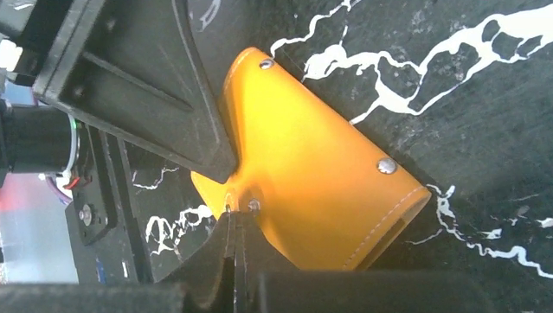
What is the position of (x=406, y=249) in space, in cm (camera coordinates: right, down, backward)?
(4.6, 3.4, -13.8)

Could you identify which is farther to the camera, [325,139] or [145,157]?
[145,157]

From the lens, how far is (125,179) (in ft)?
1.010

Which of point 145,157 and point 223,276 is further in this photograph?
point 145,157

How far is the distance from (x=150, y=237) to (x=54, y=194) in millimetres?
215

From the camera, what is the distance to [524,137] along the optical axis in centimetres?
11.5

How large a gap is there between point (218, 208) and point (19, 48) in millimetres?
105

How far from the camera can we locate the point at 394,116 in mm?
141

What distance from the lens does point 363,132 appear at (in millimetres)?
150

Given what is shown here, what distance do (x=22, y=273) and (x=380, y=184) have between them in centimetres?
60.6

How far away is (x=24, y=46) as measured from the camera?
12.4cm

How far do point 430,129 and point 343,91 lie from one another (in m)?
0.038

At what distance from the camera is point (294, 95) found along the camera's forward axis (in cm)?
16.0

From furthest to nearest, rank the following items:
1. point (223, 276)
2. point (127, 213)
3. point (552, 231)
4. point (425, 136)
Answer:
point (127, 213) → point (425, 136) → point (552, 231) → point (223, 276)

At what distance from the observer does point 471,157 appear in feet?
0.408

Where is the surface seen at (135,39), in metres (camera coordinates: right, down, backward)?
(-0.057, -0.047, -0.148)

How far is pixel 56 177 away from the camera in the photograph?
412mm

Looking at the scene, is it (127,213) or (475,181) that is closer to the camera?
(475,181)

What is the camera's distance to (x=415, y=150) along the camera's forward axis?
13.6 centimetres

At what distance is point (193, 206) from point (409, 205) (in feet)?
0.454

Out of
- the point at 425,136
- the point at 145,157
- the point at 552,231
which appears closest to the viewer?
the point at 552,231

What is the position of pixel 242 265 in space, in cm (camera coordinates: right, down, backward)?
(-0.8, 2.6, -8.7)

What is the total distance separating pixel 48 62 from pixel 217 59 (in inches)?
3.75
